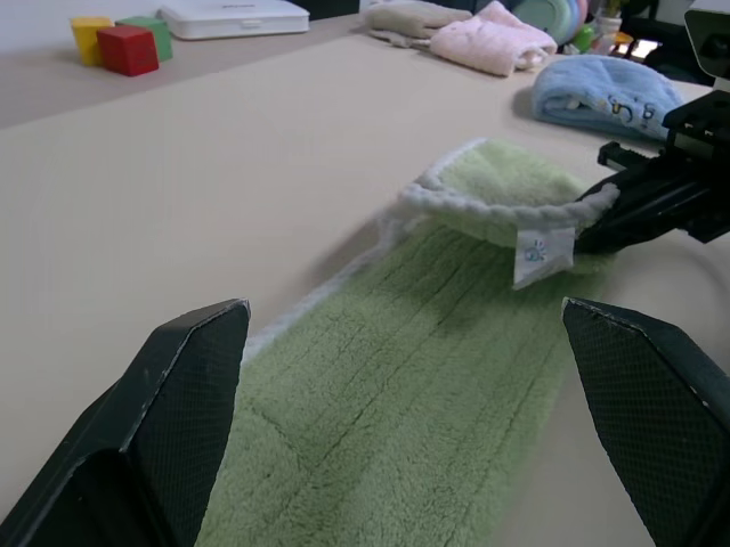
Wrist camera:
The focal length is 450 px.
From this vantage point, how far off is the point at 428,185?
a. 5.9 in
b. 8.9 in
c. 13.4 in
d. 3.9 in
b
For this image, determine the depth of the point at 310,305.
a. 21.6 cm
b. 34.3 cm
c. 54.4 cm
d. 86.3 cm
a
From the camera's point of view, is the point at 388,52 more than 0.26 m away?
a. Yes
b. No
a
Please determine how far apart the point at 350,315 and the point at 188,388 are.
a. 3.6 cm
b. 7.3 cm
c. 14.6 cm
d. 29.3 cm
c
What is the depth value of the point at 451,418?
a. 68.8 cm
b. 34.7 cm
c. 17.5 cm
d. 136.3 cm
c
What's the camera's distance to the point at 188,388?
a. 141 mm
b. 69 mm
b
